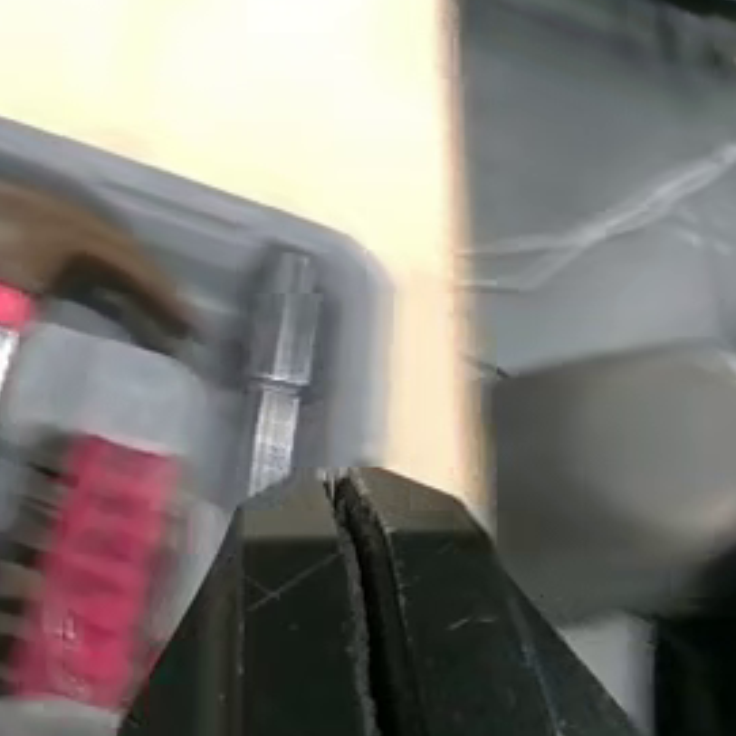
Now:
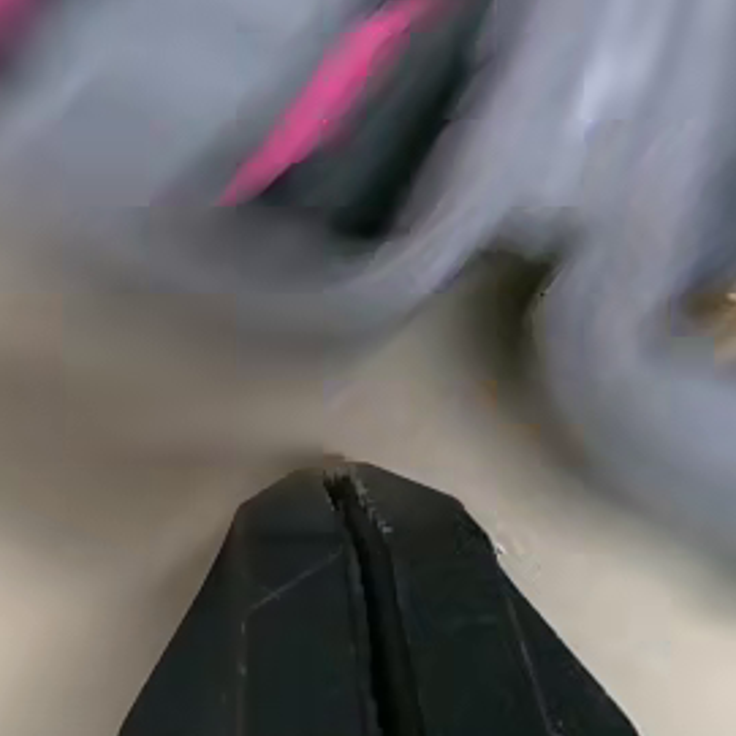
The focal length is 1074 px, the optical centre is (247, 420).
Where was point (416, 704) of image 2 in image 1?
on the gripper
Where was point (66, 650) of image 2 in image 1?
out of view
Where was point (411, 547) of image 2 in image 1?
on the gripper
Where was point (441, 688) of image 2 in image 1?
on the gripper
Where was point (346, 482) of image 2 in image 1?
on the gripper
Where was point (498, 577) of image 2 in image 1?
on the gripper
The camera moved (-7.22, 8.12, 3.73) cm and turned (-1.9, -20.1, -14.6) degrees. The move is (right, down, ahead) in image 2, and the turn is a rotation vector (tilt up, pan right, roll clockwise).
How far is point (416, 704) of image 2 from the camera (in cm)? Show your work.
Same point in image 1: it moves with the camera, so can't triangulate
Estimated depth ≈ 6.3 cm
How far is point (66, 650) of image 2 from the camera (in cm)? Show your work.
Same point in image 1: out of view, so can't triangulate
Estimated depth ≈ 9.5 cm
